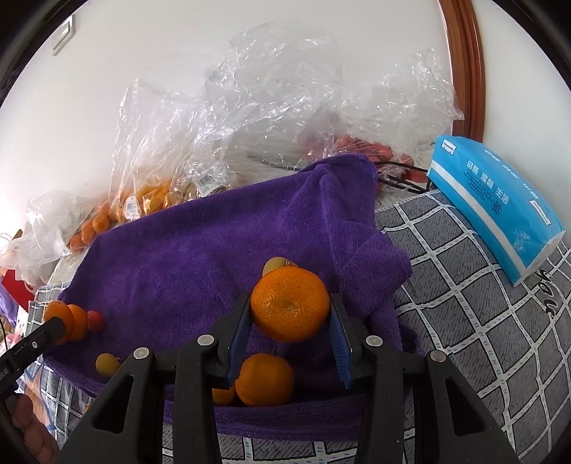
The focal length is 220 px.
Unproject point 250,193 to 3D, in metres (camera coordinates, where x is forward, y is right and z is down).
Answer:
(0.222, -0.041, -0.051)

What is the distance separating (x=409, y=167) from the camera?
23.4 cm

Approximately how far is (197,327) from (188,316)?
1.5 centimetres

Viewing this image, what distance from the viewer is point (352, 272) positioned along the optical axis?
0.399 feet

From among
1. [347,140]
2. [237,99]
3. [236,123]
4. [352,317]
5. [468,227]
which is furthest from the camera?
[347,140]

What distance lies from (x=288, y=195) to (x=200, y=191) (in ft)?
0.39

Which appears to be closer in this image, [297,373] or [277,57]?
[297,373]

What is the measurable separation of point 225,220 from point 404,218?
7.18 inches

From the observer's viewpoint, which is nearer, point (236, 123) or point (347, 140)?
point (236, 123)

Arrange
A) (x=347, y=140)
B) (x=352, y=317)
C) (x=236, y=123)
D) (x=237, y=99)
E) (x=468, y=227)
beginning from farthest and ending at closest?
(x=347, y=140)
(x=236, y=123)
(x=237, y=99)
(x=468, y=227)
(x=352, y=317)

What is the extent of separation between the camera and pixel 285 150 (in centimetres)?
23.7

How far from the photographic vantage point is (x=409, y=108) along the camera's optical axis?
0.793 ft

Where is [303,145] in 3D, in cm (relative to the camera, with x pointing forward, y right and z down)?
(23.2, 1.5, -11.1)

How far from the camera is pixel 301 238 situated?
7.53 inches

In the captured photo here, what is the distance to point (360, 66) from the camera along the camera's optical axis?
0.27 m

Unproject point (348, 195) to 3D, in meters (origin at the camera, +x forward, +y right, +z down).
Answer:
(0.201, 0.056, -0.046)

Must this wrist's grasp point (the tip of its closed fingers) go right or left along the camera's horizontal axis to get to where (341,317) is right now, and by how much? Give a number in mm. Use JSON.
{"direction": "right", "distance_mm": 22}

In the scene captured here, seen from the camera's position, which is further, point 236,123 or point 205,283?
point 236,123

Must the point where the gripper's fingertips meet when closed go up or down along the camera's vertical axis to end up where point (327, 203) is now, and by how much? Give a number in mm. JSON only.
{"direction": "up", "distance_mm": 69}

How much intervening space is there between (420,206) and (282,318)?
0.17 meters

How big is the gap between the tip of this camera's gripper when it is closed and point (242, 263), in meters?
0.07

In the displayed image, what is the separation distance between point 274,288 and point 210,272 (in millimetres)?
105

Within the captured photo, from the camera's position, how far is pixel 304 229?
0.636 ft

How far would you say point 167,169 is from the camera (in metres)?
0.29

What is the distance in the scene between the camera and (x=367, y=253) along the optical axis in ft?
0.39

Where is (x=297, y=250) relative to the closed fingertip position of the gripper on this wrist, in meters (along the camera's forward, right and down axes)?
(0.056, 0.005, -0.031)

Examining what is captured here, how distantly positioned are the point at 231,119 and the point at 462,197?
0.25 meters
